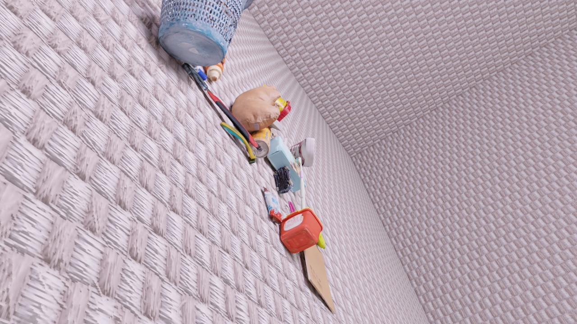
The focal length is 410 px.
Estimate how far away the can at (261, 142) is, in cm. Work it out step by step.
Edge pixels: (261, 129), (261, 158)
True size: about 8.1 cm
Size in pixels = 158 - 129 = 29 px
Distance = focal length * true size / size in pixels = 410 * 8.1 / 29 = 114.5 cm
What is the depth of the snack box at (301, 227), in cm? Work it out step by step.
Edge pixels: (280, 240), (320, 221)
True size: about 10.4 cm
Size in pixels = sqrt((320 - 280)^2 + (240 - 221)^2) = 44 px
Distance = focal length * true size / size in pixels = 410 * 10.4 / 44 = 96.9 cm
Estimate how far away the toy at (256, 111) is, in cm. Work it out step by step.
Edge pixels: (231, 111), (280, 111)
True size: about 14.0 cm
Size in pixels = 280 - 231 = 49 px
Distance = focal length * true size / size in pixels = 410 * 14.0 / 49 = 117.1 cm
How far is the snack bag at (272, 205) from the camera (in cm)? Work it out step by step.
Edge pixels: (265, 188), (275, 222)
True size: about 8.6 cm
Size in pixels = sqrt((275 - 265)^2 + (222 - 188)^2) = 35 px
Distance = focal length * true size / size in pixels = 410 * 8.6 / 35 = 100.7 cm
